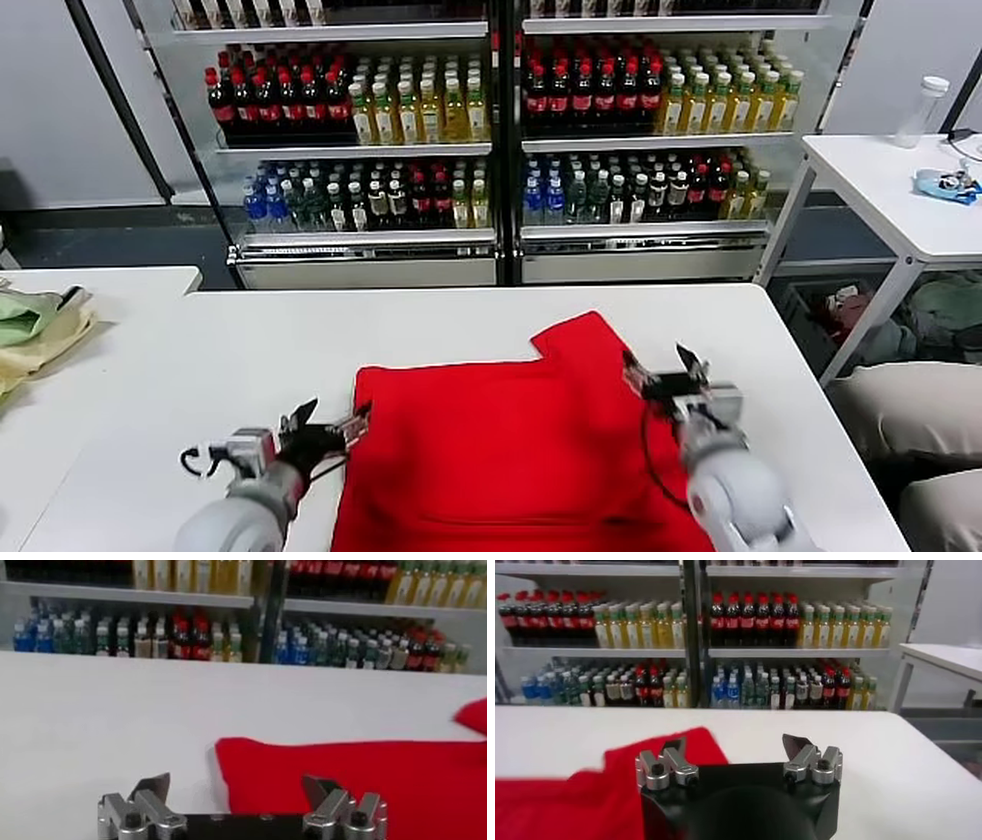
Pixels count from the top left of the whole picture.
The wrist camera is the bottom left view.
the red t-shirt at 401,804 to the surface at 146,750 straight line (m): 0.23
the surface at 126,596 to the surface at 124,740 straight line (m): 0.96
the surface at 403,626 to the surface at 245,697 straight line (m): 1.39
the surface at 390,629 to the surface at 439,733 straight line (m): 1.30
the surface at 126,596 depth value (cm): 115
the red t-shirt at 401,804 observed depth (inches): 12
